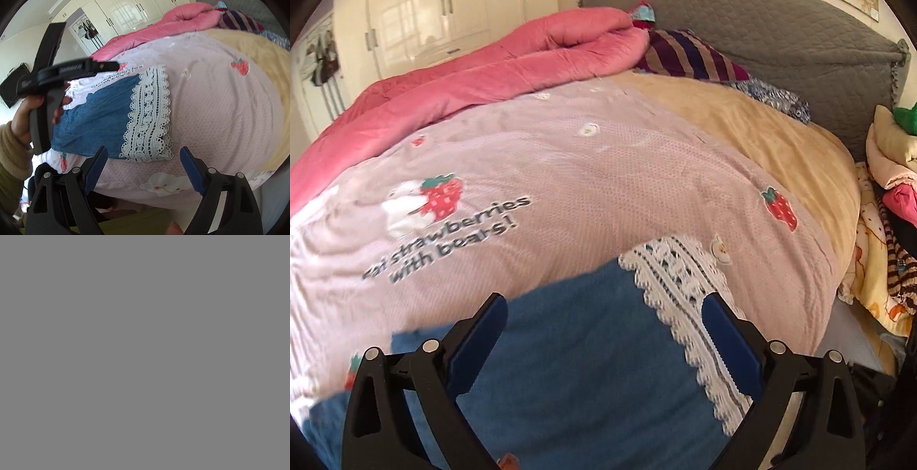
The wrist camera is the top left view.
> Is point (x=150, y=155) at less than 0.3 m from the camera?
Yes.
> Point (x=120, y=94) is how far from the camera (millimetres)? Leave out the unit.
234
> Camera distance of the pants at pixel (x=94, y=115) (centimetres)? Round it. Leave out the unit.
24
